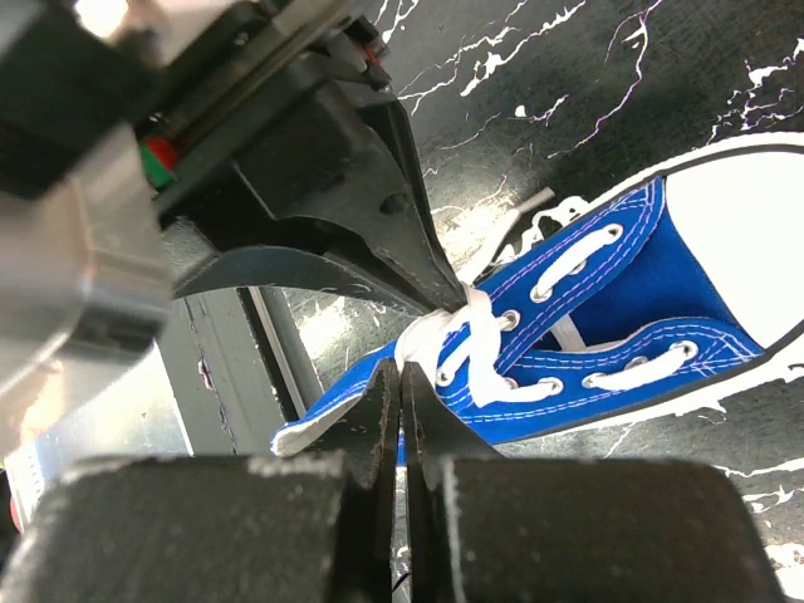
The lateral correction needed for the shoe is to the right.
